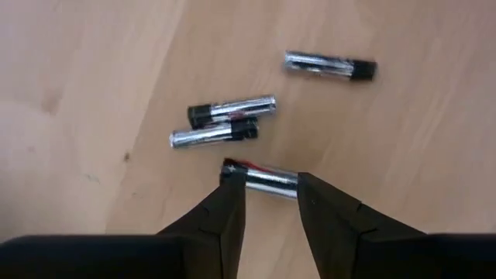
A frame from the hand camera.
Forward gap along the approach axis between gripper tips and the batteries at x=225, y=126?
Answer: 0.7 inches
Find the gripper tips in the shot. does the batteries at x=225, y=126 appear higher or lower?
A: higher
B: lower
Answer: A
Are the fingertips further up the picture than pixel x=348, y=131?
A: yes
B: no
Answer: B
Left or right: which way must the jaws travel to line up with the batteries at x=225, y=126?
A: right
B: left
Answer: B
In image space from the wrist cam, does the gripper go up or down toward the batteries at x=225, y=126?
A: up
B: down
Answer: A
